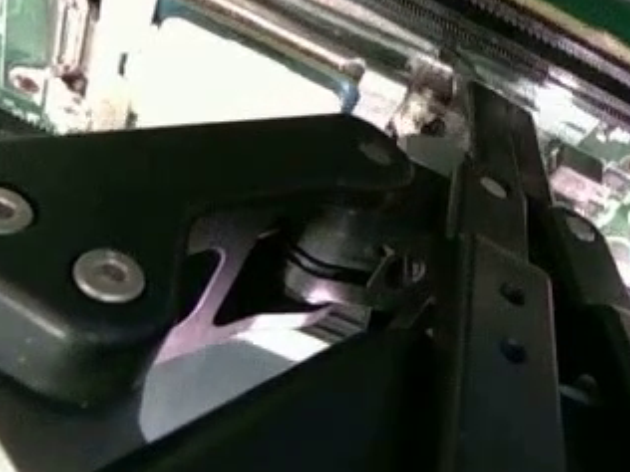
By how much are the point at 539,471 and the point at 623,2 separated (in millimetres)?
67

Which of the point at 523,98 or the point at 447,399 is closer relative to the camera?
the point at 447,399

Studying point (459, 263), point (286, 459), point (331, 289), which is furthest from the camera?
point (331, 289)

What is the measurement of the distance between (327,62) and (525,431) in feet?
0.325

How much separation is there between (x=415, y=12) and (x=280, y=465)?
0.096 m

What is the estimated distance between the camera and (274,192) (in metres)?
0.099

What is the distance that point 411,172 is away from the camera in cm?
11.5

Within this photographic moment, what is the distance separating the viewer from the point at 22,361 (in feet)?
0.251

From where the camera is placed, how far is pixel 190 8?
0.510 feet

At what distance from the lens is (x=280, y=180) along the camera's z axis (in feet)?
0.332

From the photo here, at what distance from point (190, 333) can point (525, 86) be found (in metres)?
0.083

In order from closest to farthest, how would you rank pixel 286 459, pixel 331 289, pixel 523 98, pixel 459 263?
pixel 286 459, pixel 459 263, pixel 331 289, pixel 523 98

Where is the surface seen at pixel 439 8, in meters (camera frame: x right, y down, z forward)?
(0.022, -0.041, 0.138)

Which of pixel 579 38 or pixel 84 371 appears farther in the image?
pixel 579 38

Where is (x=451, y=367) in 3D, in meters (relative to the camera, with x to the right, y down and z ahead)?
(0.014, 0.013, 0.078)

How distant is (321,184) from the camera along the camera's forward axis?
0.104 meters

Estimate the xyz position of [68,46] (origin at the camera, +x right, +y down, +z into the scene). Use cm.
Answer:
(-5.2, -4.0, 17.4)

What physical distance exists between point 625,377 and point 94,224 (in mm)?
60

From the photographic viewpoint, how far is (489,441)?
0.071m

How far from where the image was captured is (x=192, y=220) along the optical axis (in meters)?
0.090

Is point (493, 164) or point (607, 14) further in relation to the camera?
point (493, 164)

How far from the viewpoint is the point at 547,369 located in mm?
83
